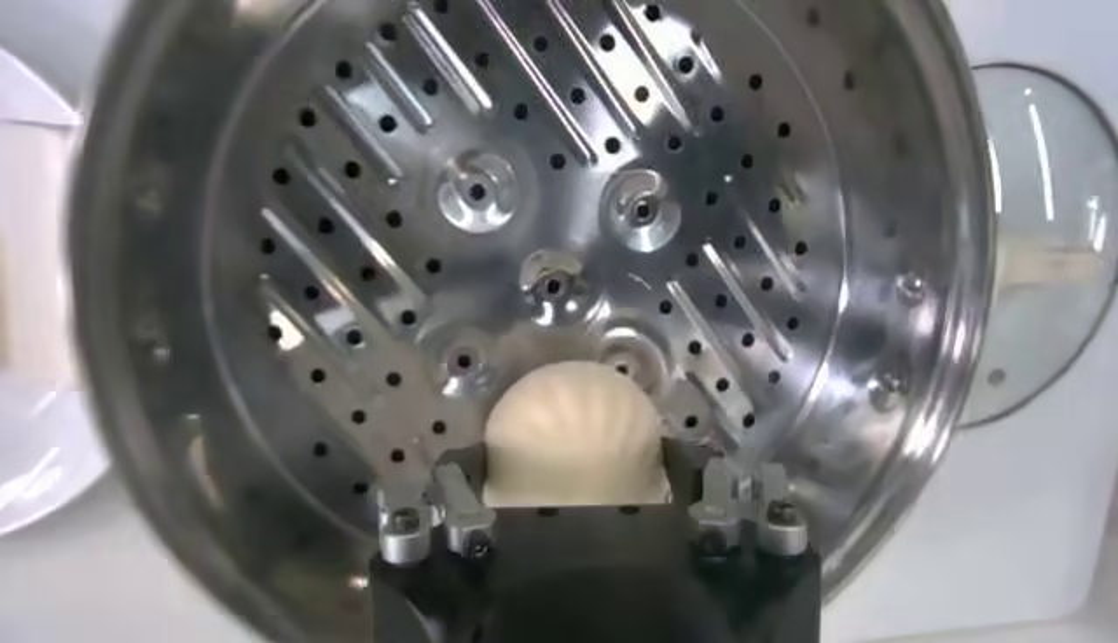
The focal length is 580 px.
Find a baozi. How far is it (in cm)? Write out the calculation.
Location: (575, 437)
Edges: (484, 435), (661, 430)
Span in the image = √((661 − 484)² + (435 − 430)²) = 177 px
True span ≈ 7.0 cm
Distance = focal length × true span / span in the image = 580 × 7.0 / 177 = 22.9 cm
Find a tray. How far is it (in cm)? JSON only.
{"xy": [526, 210], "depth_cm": 24.5}
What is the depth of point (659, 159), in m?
0.252
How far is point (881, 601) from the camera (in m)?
0.525
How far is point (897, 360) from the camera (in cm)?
24.3
